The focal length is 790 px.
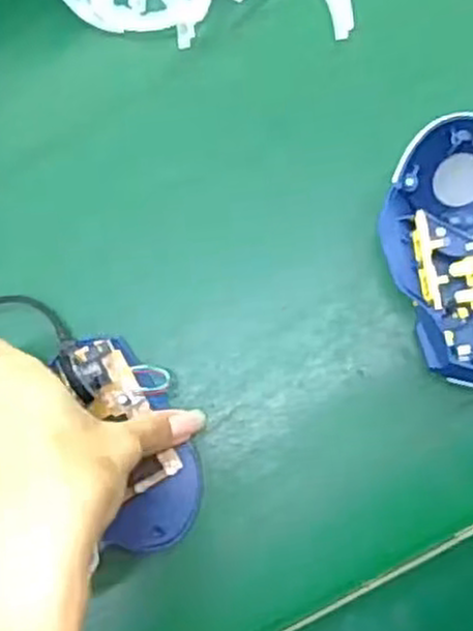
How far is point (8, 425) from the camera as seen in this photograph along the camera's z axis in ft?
1.08

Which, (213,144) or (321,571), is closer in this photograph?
(321,571)

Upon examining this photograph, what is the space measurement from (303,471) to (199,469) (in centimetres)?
5.4

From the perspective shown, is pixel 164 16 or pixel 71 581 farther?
pixel 164 16

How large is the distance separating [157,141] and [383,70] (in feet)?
0.40

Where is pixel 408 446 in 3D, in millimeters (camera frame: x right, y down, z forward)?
(84, 64, 386)

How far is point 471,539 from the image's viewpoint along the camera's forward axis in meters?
0.38

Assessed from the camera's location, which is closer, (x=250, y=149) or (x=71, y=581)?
(x=71, y=581)

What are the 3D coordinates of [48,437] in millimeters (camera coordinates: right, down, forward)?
(-76, 49, 316)

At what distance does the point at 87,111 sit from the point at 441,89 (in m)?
0.19

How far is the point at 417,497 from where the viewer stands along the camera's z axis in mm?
383

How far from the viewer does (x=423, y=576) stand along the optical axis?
1.242 feet

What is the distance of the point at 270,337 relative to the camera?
411 millimetres

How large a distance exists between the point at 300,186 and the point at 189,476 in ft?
0.53

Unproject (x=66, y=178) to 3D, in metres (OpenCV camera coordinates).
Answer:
(-0.092, -0.074, 0.435)

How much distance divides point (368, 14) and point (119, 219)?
0.548ft

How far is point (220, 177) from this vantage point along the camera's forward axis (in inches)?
16.82

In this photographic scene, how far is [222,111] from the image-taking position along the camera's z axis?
0.43 metres

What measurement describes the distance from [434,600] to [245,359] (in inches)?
5.95

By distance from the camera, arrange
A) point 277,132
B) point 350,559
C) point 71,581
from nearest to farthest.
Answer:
point 71,581 < point 350,559 < point 277,132

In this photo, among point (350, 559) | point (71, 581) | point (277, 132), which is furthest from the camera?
point (277, 132)

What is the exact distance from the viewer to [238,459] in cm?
40.0

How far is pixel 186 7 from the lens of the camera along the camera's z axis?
41.9 cm
